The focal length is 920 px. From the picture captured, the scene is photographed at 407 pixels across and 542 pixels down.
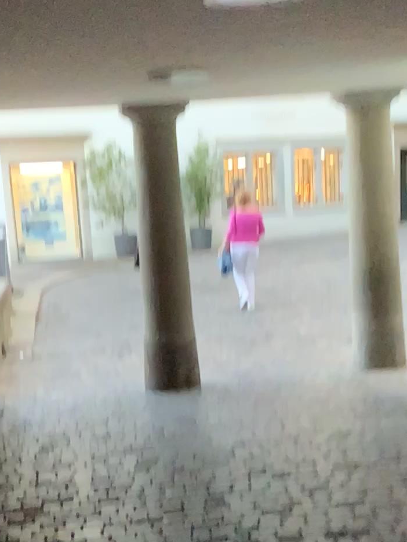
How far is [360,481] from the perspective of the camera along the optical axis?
164 inches

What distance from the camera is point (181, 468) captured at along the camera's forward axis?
180 inches

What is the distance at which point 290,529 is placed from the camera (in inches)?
143

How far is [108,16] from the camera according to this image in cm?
410

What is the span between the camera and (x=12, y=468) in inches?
190
